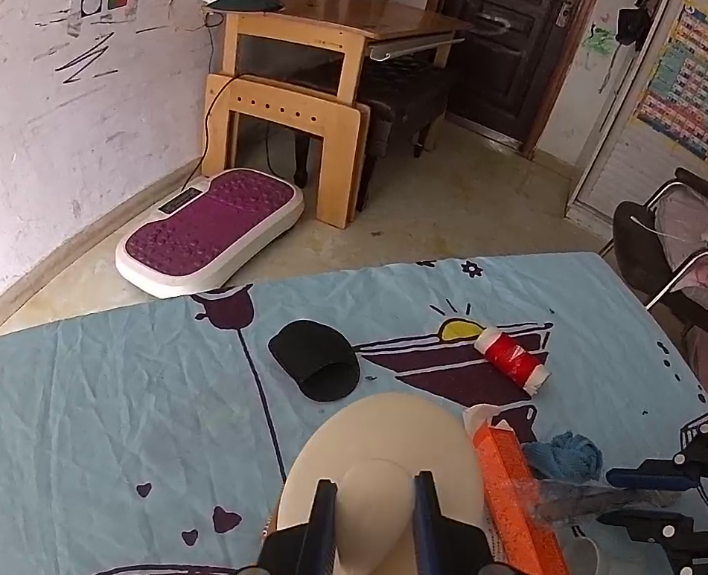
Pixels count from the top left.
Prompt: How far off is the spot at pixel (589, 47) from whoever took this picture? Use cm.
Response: around 207.0 cm

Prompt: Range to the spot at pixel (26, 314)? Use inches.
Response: around 45.8 in

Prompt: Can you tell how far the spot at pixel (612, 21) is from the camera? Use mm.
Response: around 1906 mm

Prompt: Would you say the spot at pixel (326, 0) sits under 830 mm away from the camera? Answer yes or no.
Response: no

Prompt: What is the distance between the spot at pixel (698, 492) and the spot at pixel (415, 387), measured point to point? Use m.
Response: around 0.239 m

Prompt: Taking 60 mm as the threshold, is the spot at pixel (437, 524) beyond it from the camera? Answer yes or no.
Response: yes

